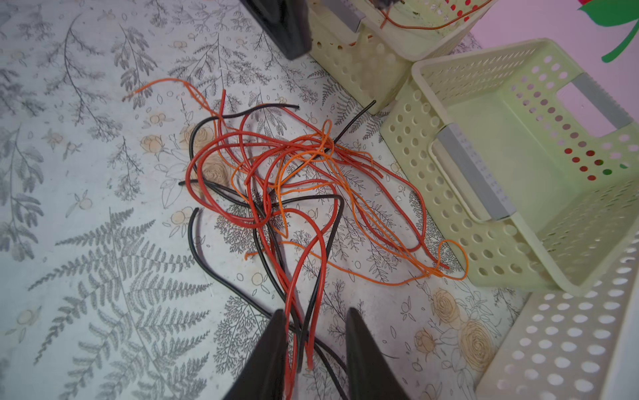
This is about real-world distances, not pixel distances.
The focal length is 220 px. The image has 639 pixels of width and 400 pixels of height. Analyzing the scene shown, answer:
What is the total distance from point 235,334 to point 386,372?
14.1 cm

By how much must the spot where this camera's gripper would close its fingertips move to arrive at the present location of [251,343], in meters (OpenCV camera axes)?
(-0.047, 0.053, 0.073)

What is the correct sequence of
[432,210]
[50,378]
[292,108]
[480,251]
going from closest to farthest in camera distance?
[50,378], [480,251], [432,210], [292,108]

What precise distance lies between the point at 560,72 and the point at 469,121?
0.129 meters

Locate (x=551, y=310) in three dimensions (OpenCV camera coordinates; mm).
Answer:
(215, 99, 204)

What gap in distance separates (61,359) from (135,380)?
0.151 ft

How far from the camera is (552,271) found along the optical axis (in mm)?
155

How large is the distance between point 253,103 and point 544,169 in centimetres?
41.7

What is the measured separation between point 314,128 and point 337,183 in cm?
6.5

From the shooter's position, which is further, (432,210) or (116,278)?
(432,210)

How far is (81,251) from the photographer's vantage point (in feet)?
0.535

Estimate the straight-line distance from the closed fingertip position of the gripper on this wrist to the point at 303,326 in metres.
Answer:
0.091

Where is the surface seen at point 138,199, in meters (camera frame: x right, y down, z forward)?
(-0.147, 0.004, 0.185)

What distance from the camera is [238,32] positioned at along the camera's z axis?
0.286m

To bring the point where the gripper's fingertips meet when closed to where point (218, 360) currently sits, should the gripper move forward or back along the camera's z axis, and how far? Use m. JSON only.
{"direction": "forward", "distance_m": 0.064}

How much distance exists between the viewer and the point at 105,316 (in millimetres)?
153

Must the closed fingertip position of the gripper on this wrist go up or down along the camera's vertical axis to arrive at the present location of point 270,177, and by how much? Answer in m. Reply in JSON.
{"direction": "up", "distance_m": 0.066}

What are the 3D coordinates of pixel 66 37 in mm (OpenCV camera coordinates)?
(-251, -147, 224)

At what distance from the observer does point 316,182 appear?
9.13 inches

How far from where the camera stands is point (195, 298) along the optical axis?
6.66 inches

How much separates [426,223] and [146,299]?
0.255 metres

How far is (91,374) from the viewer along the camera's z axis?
14.1 centimetres

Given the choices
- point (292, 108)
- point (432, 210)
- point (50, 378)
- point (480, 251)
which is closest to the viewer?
point (50, 378)

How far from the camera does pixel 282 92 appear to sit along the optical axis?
266 mm

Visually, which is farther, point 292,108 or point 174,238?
point 292,108

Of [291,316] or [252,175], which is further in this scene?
[252,175]

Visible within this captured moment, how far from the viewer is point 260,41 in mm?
289
